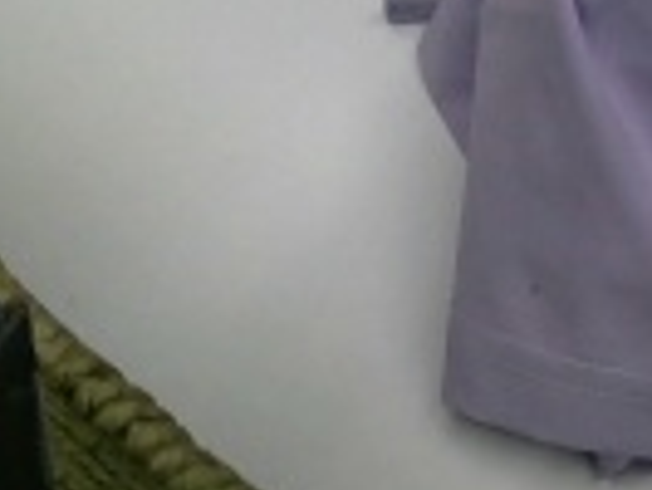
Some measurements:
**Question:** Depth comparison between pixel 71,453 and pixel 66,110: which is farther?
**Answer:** That would be pixel 66,110.

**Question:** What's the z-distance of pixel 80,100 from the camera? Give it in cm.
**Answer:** It's about 30.4 cm away.

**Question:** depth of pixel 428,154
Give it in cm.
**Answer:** Pixel 428,154 sits about 28.0 cm away.

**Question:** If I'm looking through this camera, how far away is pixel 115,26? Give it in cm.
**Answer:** Somewhere near 31.4 cm.

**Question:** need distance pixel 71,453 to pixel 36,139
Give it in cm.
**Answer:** About 9.2 cm, straight-line.

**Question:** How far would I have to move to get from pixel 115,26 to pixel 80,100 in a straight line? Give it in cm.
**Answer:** They're about 2.5 cm apart.

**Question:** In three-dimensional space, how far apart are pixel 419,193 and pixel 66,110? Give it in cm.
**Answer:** They're about 10.0 cm apart.

